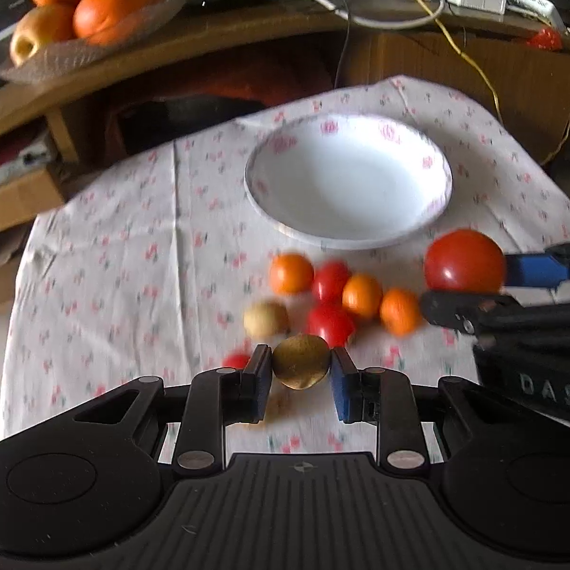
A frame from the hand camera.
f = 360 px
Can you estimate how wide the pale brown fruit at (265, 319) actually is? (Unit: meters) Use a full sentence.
To grasp the pale brown fruit at (265, 319), the gripper must open about 0.03 meters.
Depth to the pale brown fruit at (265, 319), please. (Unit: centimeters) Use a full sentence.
The pale brown fruit at (265, 319) has a depth from the camera of 23 centimeters.
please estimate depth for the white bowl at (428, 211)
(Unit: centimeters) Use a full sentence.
Relative to the camera, the white bowl at (428, 211) sits at a depth of 28 centimeters.
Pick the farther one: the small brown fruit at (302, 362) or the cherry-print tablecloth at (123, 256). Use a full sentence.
When the small brown fruit at (302, 362) and the cherry-print tablecloth at (123, 256) are compared by camera distance, the farther is the cherry-print tablecloth.
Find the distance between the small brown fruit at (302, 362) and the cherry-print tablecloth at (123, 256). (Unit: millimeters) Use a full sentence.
The vector from the small brown fruit at (302, 362) to the cherry-print tablecloth at (123, 256) has a length of 228 millimeters.
